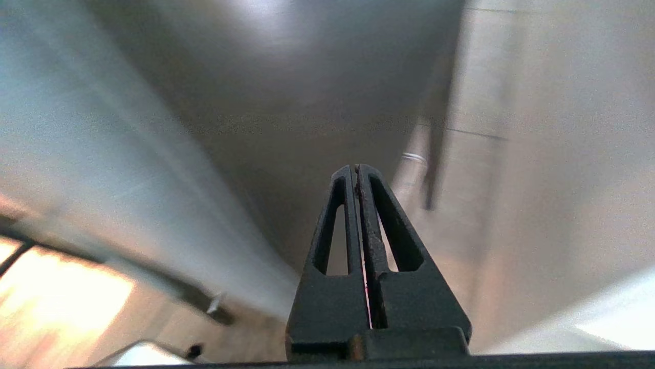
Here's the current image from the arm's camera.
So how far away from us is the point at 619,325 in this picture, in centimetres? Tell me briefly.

Roughly 23.6 centimeters.

